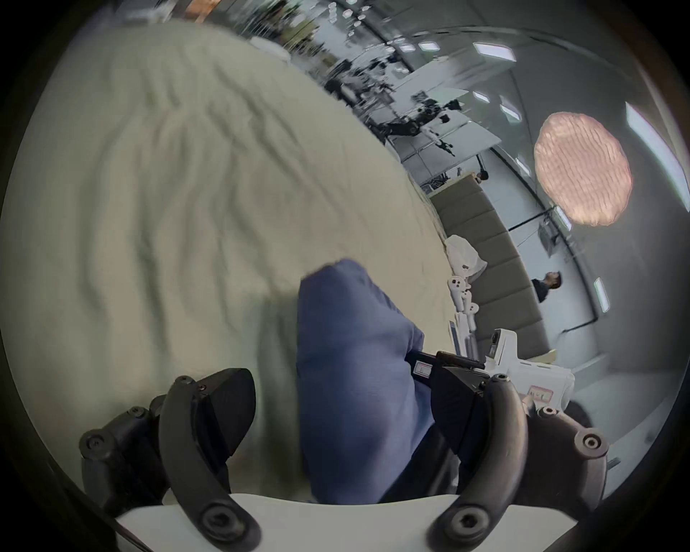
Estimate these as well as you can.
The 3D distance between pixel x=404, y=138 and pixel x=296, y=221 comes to 443.6 cm.
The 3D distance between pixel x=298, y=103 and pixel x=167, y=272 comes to 46.1 cm.
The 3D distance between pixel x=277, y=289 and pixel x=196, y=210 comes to 8.8 cm.
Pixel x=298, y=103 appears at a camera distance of 34.1 cm.
